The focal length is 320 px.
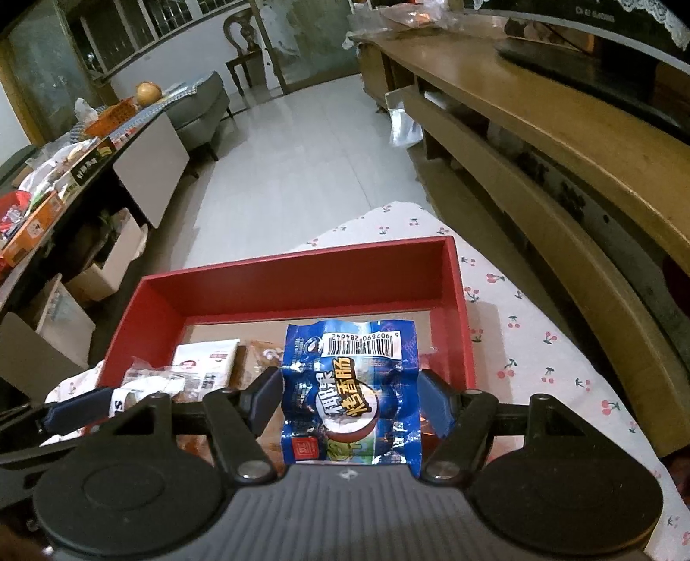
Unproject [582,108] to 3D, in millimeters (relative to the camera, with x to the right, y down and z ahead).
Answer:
(238, -195, 216)

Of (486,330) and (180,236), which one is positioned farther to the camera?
(180,236)

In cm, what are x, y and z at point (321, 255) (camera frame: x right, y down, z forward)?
(-2.0, -3.3, 23.2)

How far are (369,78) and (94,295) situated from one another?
1.222m

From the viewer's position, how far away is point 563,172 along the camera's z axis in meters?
0.257

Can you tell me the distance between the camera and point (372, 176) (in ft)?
3.106

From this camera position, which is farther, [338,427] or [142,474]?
[338,427]

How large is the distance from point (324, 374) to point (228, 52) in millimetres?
3769

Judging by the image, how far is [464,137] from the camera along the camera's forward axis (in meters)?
0.375

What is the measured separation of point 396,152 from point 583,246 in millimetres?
924

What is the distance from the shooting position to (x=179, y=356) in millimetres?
273

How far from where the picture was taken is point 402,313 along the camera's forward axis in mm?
263

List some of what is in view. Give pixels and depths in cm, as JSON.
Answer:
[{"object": "long wooden cabinet", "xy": [538, 129], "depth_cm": 19.6}, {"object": "tabletop", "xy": [538, 354], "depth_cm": 21.5}, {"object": "blue sausage packet", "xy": [351, 388], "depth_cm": 13.8}]

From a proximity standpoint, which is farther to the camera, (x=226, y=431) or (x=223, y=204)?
(x=223, y=204)

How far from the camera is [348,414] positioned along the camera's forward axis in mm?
134

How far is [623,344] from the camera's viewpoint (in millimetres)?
177

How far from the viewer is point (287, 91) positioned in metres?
2.022

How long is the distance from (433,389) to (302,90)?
2453 mm
